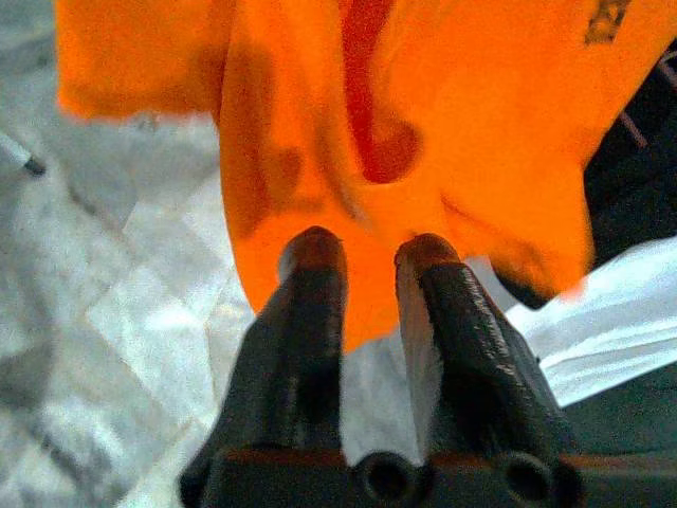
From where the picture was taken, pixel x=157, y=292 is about 82.6 centimetres away.
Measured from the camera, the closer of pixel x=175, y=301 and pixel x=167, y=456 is pixel x=167, y=456.
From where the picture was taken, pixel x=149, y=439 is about 72.3 centimetres away.
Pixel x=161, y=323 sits 80.4 centimetres from the camera.
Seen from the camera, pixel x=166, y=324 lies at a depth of 80.8 centimetres.
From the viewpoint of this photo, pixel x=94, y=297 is 77.4 centimetres away.
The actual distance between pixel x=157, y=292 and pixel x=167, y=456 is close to 29.3 centimetres.
